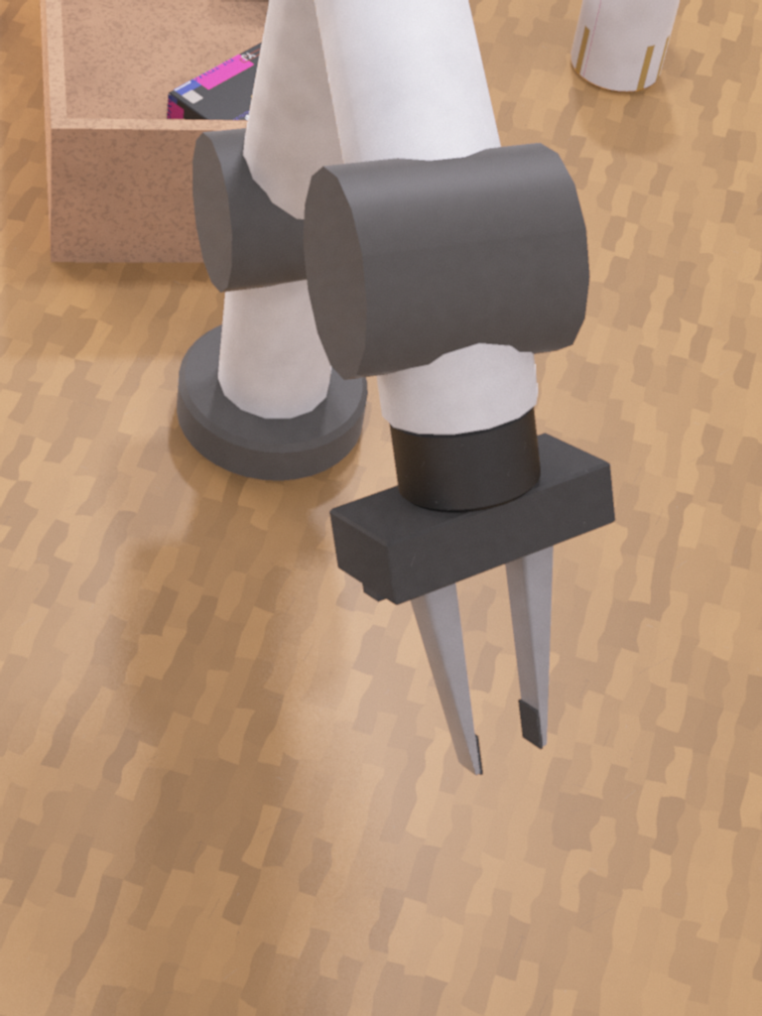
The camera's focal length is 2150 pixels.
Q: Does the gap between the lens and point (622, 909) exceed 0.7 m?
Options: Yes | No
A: Yes
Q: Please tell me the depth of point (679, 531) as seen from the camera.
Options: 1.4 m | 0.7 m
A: 1.4 m
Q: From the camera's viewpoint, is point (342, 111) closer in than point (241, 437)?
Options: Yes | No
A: Yes
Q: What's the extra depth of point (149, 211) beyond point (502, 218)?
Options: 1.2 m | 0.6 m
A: 0.6 m
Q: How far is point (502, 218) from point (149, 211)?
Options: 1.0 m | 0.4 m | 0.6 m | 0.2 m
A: 0.6 m
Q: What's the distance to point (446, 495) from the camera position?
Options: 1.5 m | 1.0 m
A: 1.0 m
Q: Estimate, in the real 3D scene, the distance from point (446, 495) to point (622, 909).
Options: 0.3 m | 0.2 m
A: 0.3 m
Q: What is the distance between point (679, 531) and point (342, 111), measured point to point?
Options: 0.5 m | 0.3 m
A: 0.5 m
